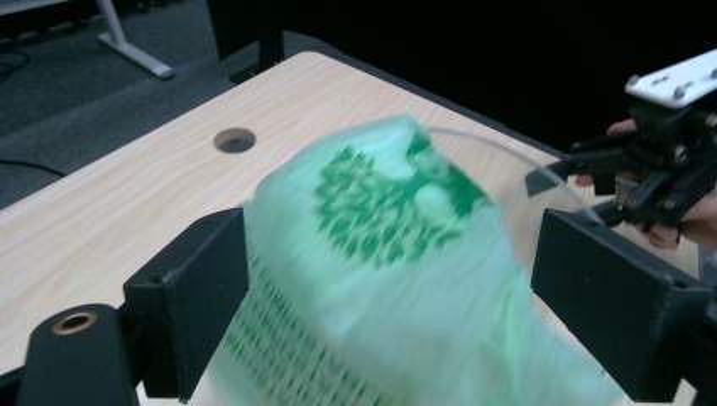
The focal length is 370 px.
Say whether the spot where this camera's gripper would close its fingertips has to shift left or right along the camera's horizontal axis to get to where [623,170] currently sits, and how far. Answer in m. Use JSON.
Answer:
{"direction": "right", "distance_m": 0.225}

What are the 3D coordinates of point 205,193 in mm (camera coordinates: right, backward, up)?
(-158, -382, 9)

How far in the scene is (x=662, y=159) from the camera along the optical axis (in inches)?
11.35

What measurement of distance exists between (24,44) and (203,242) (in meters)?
2.410

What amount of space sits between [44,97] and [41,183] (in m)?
0.530

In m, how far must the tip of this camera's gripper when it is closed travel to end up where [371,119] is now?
0.410

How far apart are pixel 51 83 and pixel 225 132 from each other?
1.664m

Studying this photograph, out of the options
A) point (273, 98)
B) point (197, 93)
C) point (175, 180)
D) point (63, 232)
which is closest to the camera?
point (63, 232)

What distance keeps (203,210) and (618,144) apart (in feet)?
1.306

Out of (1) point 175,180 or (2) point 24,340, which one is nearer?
(2) point 24,340

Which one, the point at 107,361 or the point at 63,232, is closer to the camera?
the point at 107,361

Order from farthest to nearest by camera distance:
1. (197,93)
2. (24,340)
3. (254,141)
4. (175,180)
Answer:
(197,93)
(254,141)
(175,180)
(24,340)

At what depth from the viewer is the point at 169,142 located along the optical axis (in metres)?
0.427

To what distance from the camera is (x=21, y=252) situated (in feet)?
1.033

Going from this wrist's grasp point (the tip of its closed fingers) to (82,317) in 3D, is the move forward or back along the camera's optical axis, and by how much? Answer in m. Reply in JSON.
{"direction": "back", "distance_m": 0.052}

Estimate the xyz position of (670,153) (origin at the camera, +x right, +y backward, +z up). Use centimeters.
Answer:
(24.8, -28.7, 3.9)

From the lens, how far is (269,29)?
4.696ft

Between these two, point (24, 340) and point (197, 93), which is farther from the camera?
point (197, 93)

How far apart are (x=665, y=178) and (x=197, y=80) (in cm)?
181.1

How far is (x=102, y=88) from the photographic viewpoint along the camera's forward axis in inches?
62.23

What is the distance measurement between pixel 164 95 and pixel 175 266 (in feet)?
5.899

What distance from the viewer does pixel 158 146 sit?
42.1cm

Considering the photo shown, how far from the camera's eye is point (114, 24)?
1702mm

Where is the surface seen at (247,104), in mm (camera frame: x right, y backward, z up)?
(-148, -495, 133)

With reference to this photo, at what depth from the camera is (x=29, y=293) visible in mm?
292

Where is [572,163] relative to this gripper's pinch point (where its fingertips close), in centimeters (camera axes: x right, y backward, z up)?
(19.2, -23.0, 4.3)

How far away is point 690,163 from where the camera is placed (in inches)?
10.93
